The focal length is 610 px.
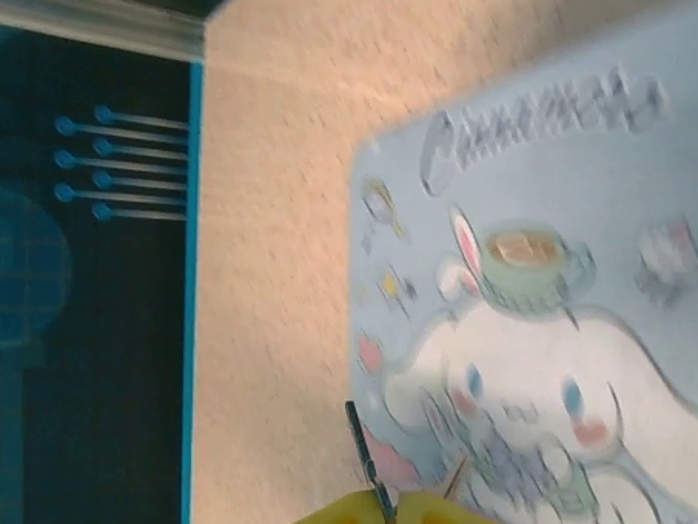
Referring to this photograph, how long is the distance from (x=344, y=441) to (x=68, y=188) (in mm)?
482

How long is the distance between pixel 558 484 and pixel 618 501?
1.7 cm

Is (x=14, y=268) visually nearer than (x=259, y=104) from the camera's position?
No

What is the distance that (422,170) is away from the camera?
194 mm

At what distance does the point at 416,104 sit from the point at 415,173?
0.14m

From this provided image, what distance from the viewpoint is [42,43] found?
680 millimetres

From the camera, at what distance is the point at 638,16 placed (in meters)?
0.21

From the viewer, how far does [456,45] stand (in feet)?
0.99

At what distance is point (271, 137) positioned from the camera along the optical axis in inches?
19.83

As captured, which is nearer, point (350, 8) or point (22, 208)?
point (350, 8)

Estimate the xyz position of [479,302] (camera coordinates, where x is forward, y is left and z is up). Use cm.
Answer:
(16.8, -3.7, -1.2)

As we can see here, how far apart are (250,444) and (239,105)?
0.31 m

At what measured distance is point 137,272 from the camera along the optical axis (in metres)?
0.73

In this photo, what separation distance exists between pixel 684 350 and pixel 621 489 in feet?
0.11

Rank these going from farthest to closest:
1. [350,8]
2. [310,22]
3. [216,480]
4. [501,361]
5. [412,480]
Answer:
[216,480]
[310,22]
[350,8]
[412,480]
[501,361]

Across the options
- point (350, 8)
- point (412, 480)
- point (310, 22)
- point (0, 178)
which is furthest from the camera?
point (0, 178)

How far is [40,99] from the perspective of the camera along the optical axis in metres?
0.68

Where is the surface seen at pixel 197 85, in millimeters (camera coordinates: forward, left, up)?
(746, 180, 210)

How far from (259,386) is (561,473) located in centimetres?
39.8

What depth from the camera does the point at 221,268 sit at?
612 mm

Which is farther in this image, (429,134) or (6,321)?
(6,321)

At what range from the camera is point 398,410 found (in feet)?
0.66

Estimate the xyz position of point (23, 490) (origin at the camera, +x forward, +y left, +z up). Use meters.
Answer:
(0.680, 0.366, -0.258)
